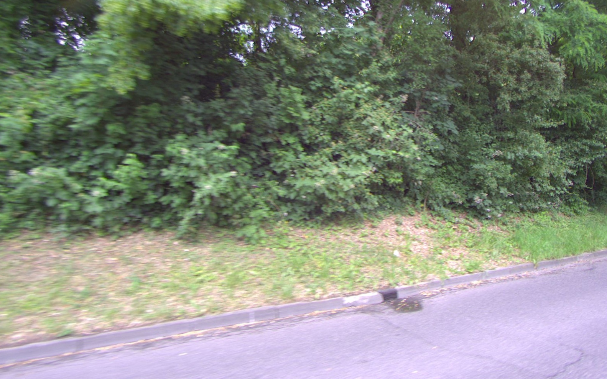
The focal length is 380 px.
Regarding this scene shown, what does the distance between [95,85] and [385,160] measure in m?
5.66

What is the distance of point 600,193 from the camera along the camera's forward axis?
48.9 ft

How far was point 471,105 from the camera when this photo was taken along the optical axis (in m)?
10.4

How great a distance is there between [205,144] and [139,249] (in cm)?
190

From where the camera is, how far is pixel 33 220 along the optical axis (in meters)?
5.23

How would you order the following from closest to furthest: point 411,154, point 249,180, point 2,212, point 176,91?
1. point 2,212
2. point 176,91
3. point 249,180
4. point 411,154

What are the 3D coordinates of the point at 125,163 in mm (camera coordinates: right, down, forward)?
(-2299, -323, 4944)

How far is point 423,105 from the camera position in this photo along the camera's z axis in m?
9.17

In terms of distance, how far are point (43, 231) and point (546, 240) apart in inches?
389

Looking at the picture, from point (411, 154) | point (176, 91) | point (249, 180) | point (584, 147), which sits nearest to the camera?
point (176, 91)

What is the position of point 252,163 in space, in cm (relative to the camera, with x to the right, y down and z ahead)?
(-96, -47, 711)

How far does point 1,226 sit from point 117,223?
1.33m

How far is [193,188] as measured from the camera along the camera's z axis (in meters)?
6.12

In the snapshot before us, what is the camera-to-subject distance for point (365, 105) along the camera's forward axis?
26.1ft

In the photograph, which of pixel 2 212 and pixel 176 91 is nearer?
pixel 2 212

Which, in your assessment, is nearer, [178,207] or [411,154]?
[178,207]

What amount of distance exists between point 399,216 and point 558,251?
3794 millimetres

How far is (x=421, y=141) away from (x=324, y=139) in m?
2.57

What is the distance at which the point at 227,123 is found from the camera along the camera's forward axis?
19.8 ft

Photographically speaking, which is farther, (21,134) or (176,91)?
(176,91)

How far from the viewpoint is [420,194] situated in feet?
31.6

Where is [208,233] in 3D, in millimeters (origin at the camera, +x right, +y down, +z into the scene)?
(-1511, 676, 6031)

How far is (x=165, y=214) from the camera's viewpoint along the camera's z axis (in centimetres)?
598
